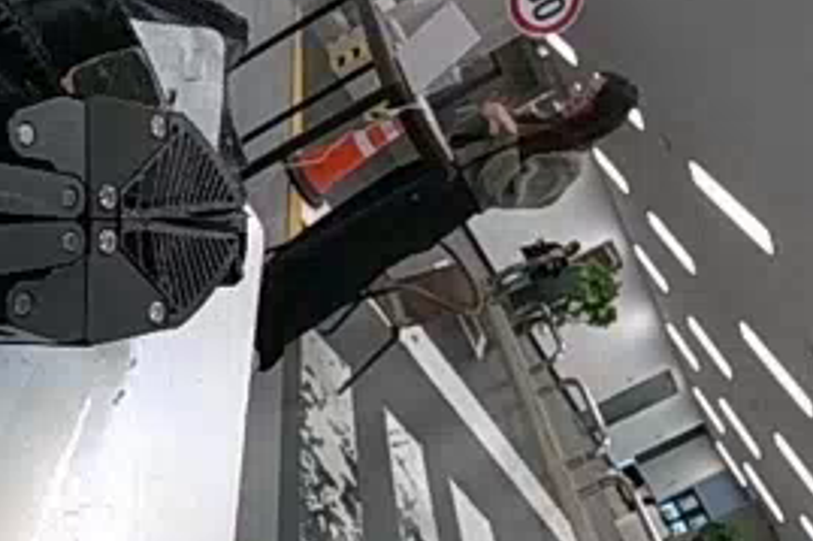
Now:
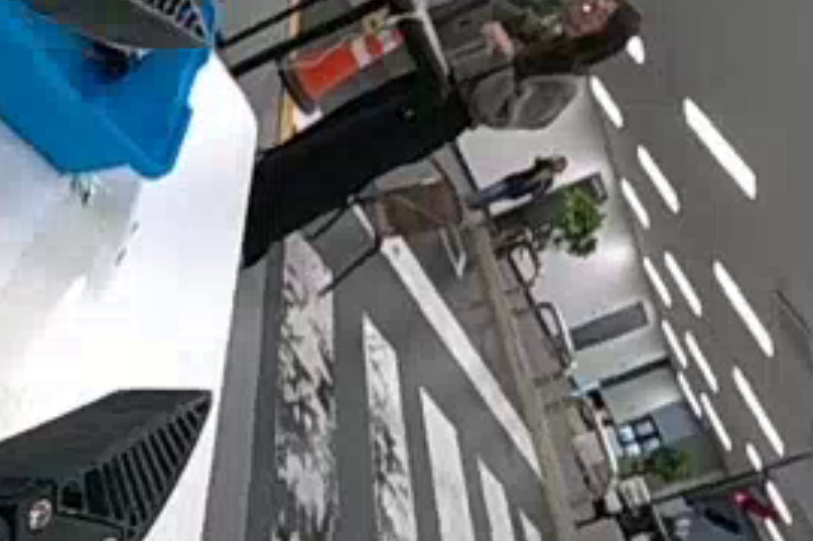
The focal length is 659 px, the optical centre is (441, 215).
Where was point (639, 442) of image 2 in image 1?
[684, 520]
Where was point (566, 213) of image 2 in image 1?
[582, 283]
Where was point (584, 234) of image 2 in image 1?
[603, 304]
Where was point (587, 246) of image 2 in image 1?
[607, 316]
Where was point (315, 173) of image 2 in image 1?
[327, 269]
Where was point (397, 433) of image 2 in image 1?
[429, 535]
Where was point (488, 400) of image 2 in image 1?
[521, 488]
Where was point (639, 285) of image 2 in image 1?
[665, 352]
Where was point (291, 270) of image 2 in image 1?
[308, 369]
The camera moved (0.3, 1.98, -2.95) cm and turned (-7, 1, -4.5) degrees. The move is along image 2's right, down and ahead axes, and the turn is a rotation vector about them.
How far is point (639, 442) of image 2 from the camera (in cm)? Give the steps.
Match in image 1: (684, 520)
Lens distortion: small
Without the rotation = (684, 520) rotated by (7, -1, 4.5) degrees = (639, 442)
Shift in x = 639 - 639 = 0 px, too small to triangulate
Depth ≈ 778.7 cm
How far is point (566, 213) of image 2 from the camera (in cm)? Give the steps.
Match in image 1: (582, 283)
Lens distortion: small
Without the rotation = (582, 283) rotated by (7, -1, 4.5) degrees = (567, 213)
Shift in x = 567 - 566 = 1 px, too small to triangulate
Depth ≈ 815.1 cm
